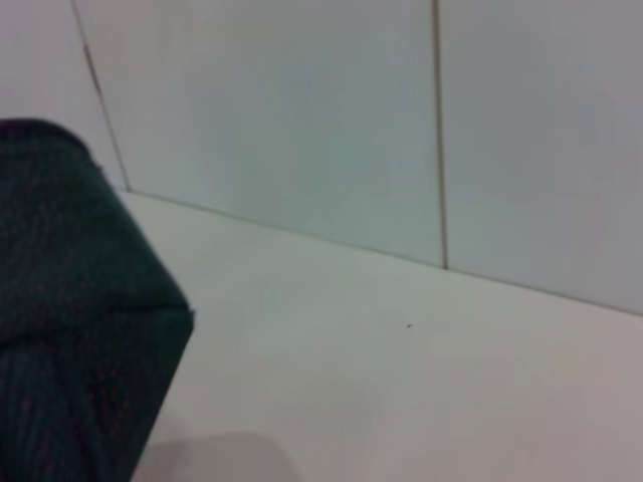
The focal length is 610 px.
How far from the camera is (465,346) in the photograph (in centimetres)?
36.9

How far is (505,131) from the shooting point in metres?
0.36

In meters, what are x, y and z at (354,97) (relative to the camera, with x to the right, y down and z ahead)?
(0.018, -0.099, 0.414)

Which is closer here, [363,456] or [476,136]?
[363,456]

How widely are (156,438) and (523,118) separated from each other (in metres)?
0.27

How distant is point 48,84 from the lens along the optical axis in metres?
0.64

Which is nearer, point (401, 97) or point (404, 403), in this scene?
point (404, 403)

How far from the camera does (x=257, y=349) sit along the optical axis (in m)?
0.39

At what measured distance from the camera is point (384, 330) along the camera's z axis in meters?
0.39

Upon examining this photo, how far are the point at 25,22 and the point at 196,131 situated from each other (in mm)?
241

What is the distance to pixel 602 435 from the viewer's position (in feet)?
0.98

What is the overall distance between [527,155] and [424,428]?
168mm

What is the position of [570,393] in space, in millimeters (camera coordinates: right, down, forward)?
(128, 79, 326)

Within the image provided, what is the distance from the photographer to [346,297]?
432mm

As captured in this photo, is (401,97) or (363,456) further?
(401,97)

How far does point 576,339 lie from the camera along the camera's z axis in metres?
0.36

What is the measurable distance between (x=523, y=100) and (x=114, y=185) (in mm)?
456
